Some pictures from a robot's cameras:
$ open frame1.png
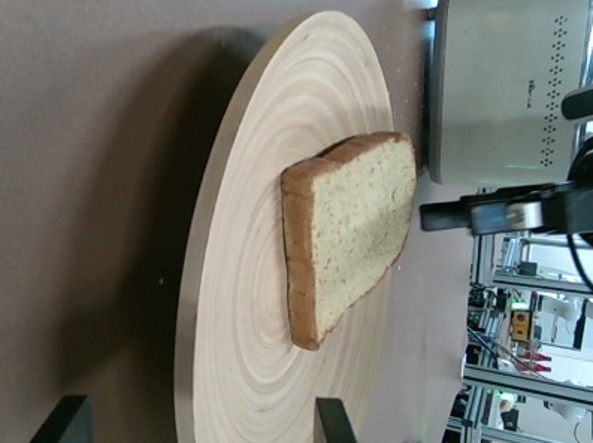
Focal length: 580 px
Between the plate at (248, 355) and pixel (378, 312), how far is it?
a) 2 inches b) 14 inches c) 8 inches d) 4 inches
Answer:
c)
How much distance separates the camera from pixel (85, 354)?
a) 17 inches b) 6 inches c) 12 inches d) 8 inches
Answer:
d)
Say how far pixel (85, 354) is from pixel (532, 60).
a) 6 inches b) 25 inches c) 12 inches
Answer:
b)
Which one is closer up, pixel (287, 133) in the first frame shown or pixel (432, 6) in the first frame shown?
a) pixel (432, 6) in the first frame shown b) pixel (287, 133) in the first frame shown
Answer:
b)
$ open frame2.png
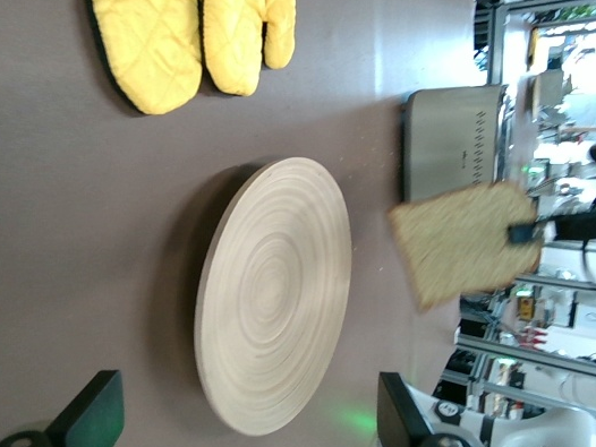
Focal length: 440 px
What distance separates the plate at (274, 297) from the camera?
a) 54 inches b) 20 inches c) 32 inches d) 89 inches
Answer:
b)
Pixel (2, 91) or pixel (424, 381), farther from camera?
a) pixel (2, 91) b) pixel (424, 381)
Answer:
b)
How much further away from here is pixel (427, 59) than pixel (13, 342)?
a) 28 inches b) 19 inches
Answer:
a)
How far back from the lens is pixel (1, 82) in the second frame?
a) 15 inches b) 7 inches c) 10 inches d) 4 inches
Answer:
c)
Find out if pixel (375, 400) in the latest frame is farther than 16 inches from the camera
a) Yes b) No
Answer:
a)
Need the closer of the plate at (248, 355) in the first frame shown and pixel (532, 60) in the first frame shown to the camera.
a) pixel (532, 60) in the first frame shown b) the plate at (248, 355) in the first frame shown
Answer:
b)
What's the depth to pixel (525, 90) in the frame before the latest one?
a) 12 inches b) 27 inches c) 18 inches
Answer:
b)
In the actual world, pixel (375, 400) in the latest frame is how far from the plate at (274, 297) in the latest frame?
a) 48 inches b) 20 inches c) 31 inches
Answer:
b)
